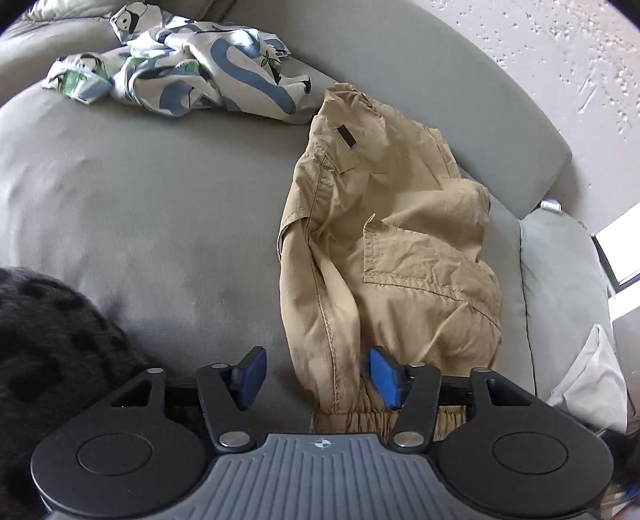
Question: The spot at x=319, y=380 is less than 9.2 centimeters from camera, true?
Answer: Nope.

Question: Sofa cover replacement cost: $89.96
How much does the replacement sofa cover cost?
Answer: The replacement sofa cover costs $89.96.

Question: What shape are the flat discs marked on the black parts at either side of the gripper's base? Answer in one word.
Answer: Round

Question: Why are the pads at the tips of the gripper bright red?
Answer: The pads at the gripper's tips are blue, not red.

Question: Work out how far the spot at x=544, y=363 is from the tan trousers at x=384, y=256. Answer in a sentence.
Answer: A straight line from the spot at x=544, y=363 to the tan trousers at x=384, y=256 would be 34.3 centimeters long.

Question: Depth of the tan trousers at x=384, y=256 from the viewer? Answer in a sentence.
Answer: The camera is separated from the tan trousers at x=384, y=256 by 19.9 centimeters.

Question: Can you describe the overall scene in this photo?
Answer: A gripper with dark jaws and blue tips reaches toward a grey sofa with a tan garment lying on it. A crumpled patterned cloth lies further back on the sofa, and a dark furry-looking item is at the left edge. A pale textured wall is visible behind the sofa.

